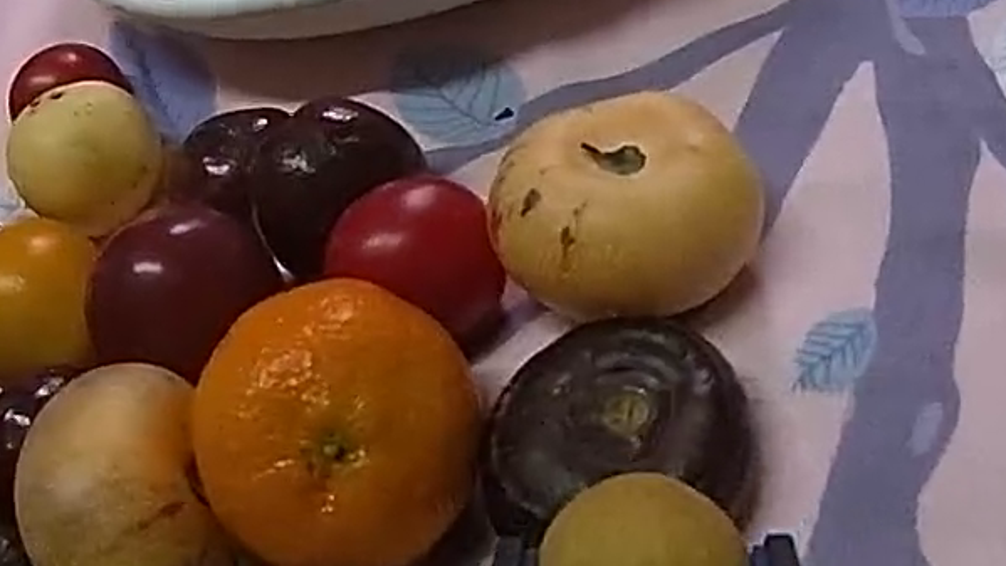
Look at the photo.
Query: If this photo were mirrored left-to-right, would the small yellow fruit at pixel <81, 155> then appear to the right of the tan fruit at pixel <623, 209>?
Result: yes
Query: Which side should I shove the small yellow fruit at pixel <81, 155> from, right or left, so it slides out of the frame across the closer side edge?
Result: right
